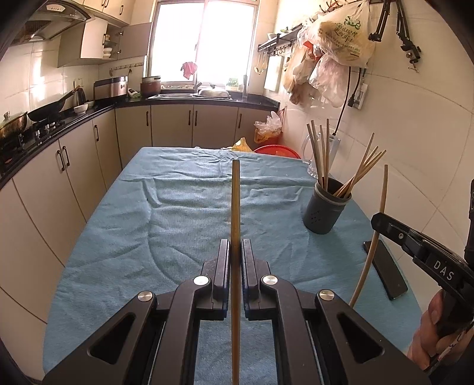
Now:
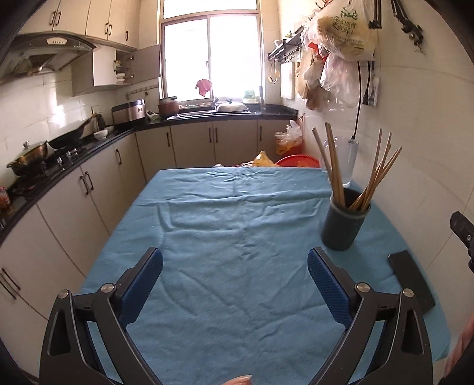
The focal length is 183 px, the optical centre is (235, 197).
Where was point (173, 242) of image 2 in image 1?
[161, 218]
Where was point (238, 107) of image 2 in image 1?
[220, 93]
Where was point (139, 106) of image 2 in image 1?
[122, 82]
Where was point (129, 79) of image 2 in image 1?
[115, 55]
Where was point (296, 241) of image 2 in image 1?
[281, 222]
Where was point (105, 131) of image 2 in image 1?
[85, 105]
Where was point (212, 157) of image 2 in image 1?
[189, 139]
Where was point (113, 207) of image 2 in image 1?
[87, 185]
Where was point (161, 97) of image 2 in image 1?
[144, 75]
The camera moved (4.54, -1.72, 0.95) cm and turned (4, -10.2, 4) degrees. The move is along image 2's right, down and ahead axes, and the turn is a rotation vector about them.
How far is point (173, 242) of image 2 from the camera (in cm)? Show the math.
In image 1: (161, 218)
Lens distortion: too large to triangulate
Depth by eye: about 34.0 cm
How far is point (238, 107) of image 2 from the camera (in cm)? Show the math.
In image 1: (220, 93)
Lens distortion: too large to triangulate
Depth by eye: about 149.8 cm
